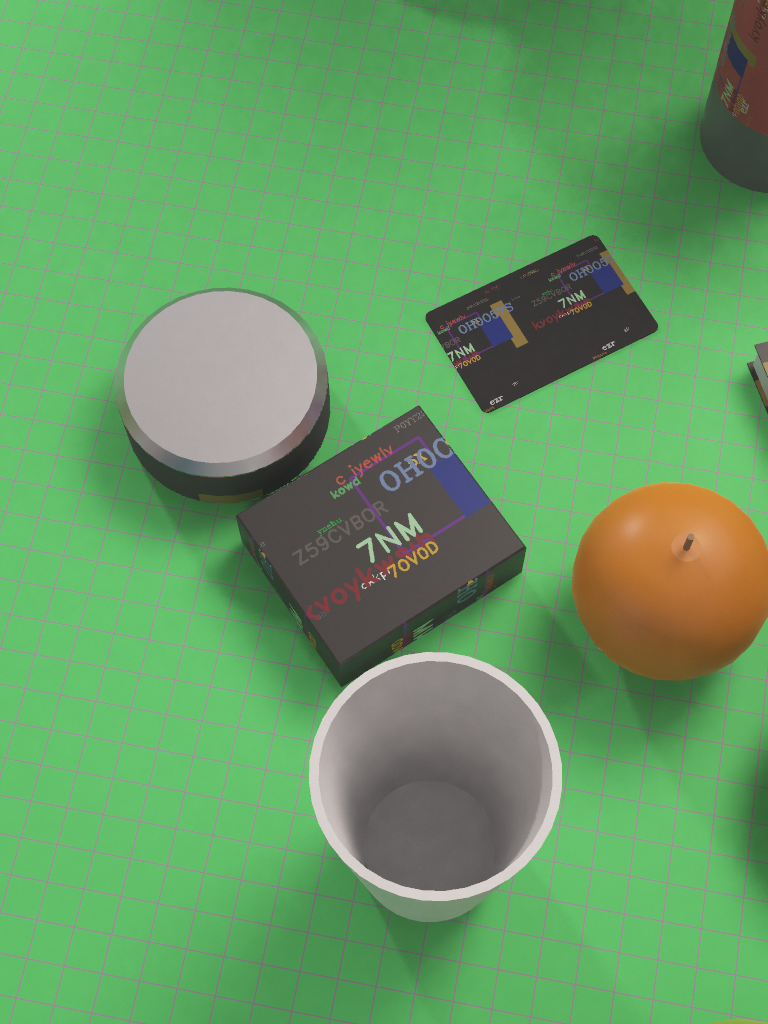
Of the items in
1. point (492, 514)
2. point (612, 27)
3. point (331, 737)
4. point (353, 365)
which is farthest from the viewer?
point (612, 27)

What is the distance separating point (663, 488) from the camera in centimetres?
60.9

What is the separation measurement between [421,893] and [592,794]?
0.474ft

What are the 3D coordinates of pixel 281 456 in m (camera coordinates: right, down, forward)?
(-0.040, -0.022, 0.645)

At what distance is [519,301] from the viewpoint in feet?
2.317

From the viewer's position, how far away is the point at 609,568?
59.6 cm

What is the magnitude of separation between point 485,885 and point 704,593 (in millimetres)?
147

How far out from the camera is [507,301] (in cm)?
70.6

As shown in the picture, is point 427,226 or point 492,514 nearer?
point 492,514

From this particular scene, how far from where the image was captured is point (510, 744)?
55.2 centimetres

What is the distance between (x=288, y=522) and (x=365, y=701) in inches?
4.83

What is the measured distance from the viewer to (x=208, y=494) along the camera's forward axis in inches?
25.95

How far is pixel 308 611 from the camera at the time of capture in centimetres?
62.3

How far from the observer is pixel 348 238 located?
0.720 m

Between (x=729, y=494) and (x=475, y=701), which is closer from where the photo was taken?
(x=475, y=701)

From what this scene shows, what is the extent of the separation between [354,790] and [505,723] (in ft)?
0.219

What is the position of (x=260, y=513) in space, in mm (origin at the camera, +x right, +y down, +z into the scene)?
(-48, 1, 639)
